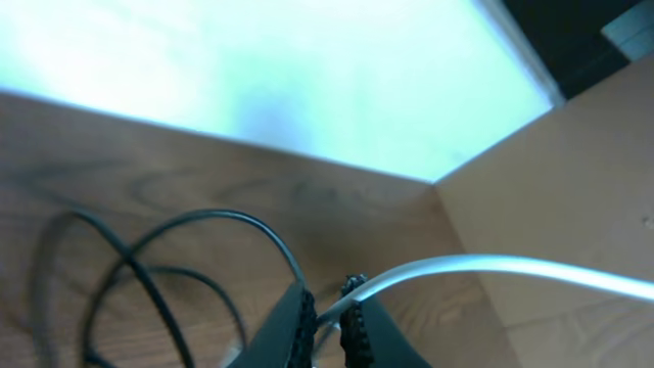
As far as I can tell, the point at [265, 92] is 45.3 cm from the camera.
Relative to the camera, the point at [280, 111] sits at a depth of 49.9 cm.
From the lens, the point at [562, 139] is about 74.5 cm away.
Out of the point at [74, 281] and the point at [214, 235], the one further from the camera is the point at [214, 235].
The camera sees the point at [294, 78] at a depth of 44.7 cm.
